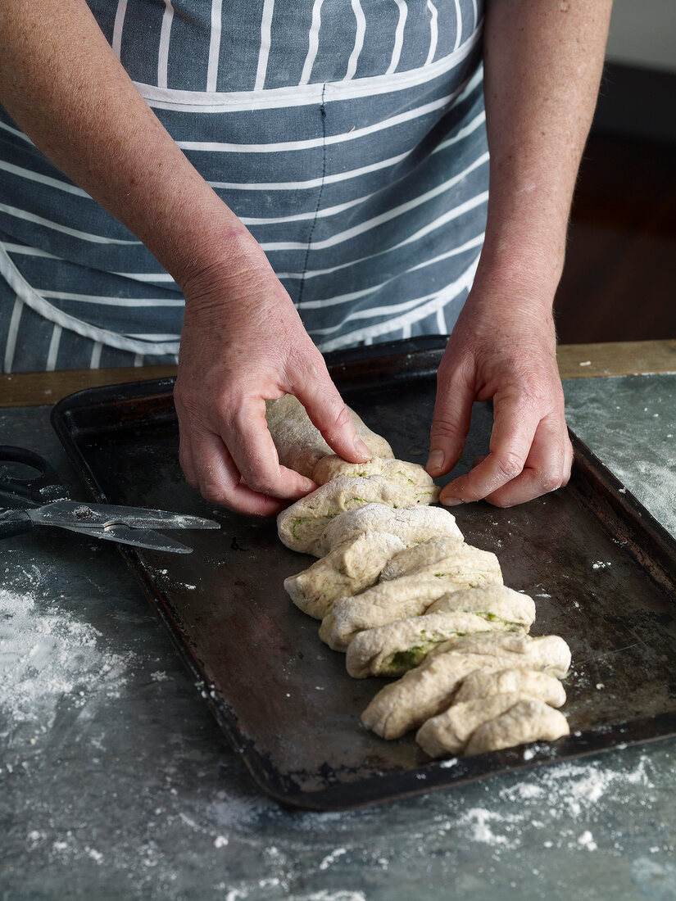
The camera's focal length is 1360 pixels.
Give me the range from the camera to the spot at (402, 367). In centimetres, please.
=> 92.8 cm
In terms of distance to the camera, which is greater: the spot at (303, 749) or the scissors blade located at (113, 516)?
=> the scissors blade located at (113, 516)
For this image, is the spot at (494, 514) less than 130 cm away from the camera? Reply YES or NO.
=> YES
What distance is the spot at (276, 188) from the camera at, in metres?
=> 0.883 m
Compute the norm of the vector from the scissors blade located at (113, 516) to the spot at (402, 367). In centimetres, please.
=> 26.6 cm
